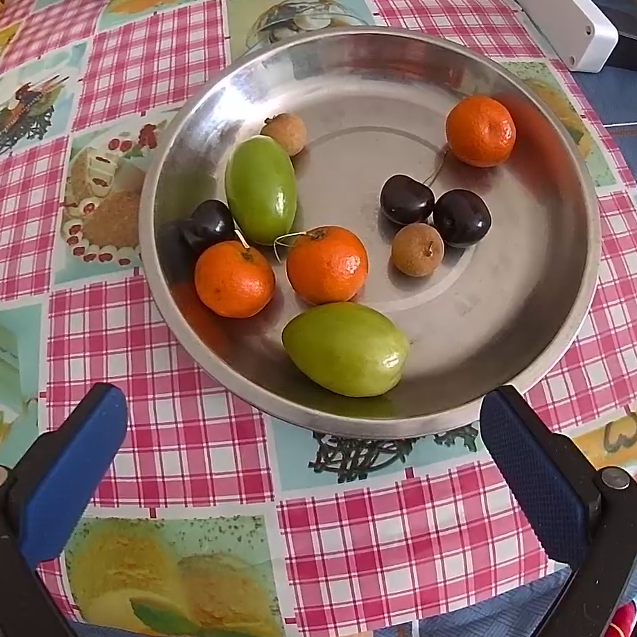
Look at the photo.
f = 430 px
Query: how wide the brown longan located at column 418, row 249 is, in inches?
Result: 1.0 inches
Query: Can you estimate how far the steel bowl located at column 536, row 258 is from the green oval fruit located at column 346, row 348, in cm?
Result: 11.8 centimetres
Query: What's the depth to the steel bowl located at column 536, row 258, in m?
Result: 0.202 metres
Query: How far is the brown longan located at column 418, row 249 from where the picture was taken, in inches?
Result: 7.6 inches
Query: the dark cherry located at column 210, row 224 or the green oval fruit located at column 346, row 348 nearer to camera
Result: the green oval fruit
